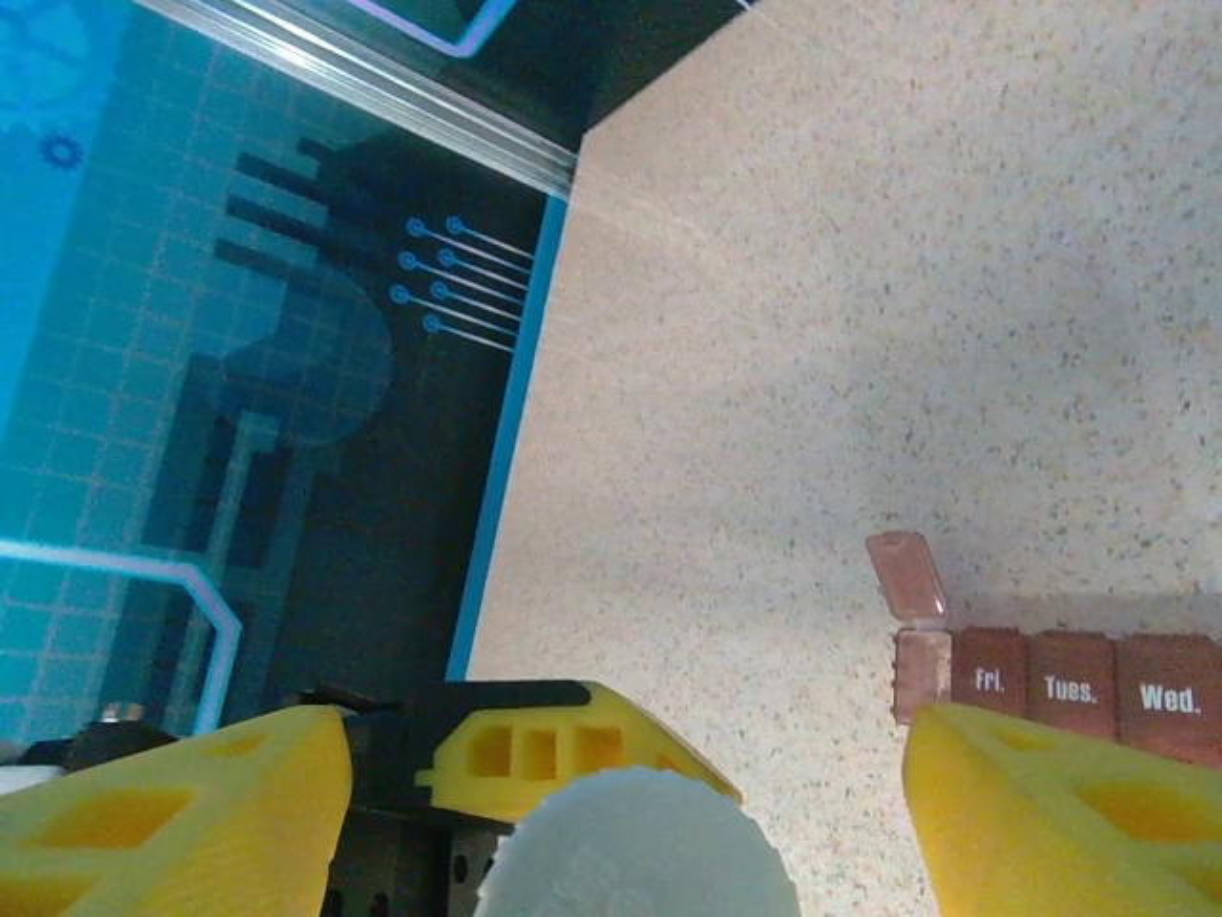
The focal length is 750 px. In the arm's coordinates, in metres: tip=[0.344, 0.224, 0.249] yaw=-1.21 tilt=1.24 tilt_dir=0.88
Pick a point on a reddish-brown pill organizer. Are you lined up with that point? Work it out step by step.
Reddish-brown pill organizer: at (1070, 686)
Going straight down, the gripper lands at: (685, 749)
Offset right in the image ≈ -0.044 m (as if seen from straight overhead; perspective puts the point's pixel right of the landing spot)
Offset up in the image ≈ 0.040 m
Image right, in the arm's axes = (cos(yaw), sin(yaw)) = (cos(-1.21), sin(-1.21)) = (0.353, -0.936)
Image up, in the arm's axes = (-sin(yaw), cos(yaw)) = (0.936, 0.353)
Move = offset right · image right + offset up · image up = -0.044 · (0.353, -0.936) + 0.040 · (0.936, 0.353) = (0.022, 0.055) m
Goal = tip + move = (0.344, 0.224) + (0.022, 0.055) = (0.366, 0.279) m
Length of the move = √(0.022² + 0.055²) = 0.059 m
Lined up (within 0.02 m)? 0.059 ≥ 0.02, so no
